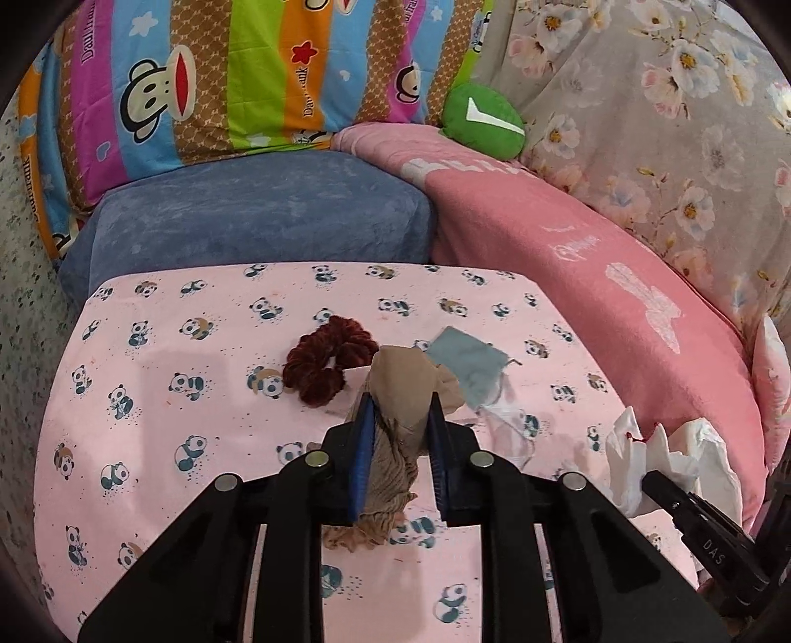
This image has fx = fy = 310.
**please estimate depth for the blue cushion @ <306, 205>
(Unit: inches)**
approximately 19.5 inches

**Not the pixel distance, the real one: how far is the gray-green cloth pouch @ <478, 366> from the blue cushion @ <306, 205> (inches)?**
approximately 16.1 inches

